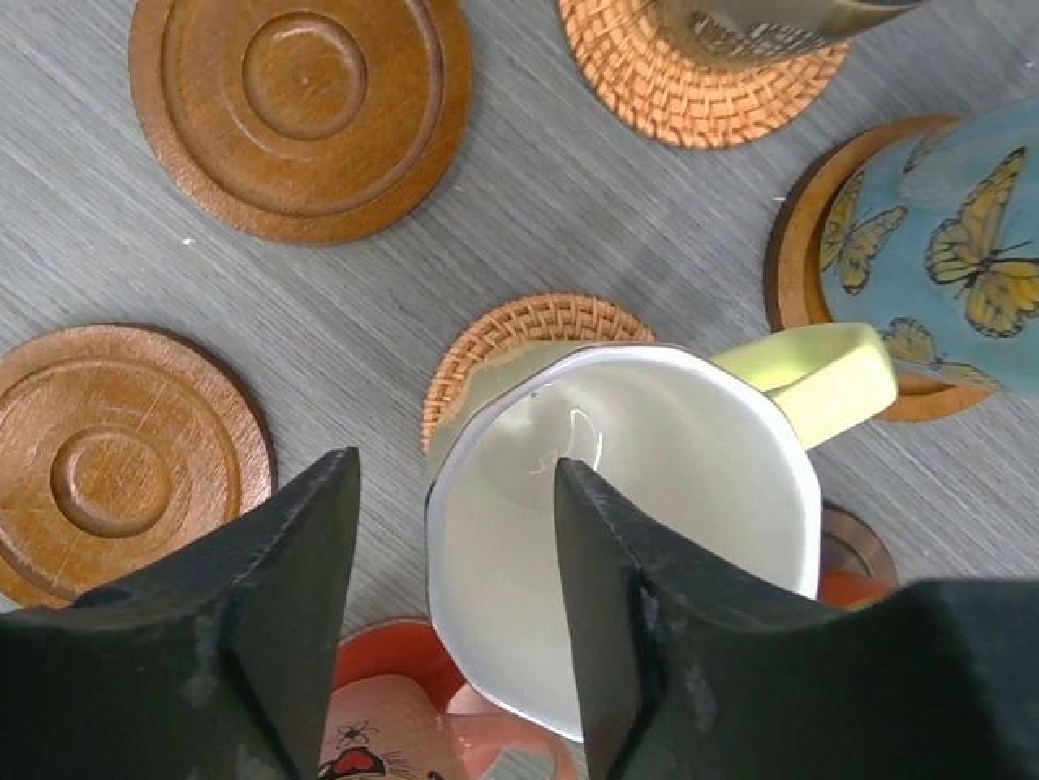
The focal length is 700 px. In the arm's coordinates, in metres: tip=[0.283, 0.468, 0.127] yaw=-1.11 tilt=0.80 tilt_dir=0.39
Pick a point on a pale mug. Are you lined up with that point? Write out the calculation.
Pale mug: pixel (692, 429)
Going straight down, the gripper lands at: (450, 471)
Gap right in the picture ≈ 0.056 m
Gap up in the picture ≈ 0.008 m
Picture right, in the arm's axes = (cos(yaw), sin(yaw)) = (cos(-1.11), sin(-1.11)) = (0.445, -0.896)
Picture up, in the arm's axes = (-sin(yaw), cos(yaw)) = (0.896, 0.445)
Move = gap right × picture right + gap up × picture up = 0.056 × (0.445, -0.896) + 0.008 × (0.896, 0.445) = (0.032, -0.047) m
Target = tip + move = (0.283, 0.468) + (0.032, -0.047) = (0.315, 0.421) m
Distance to move = √(0.032² + (-0.047)²) = 0.057 m
Lined up (within 0.02 m)? 0.057 ≥ 0.02, so no
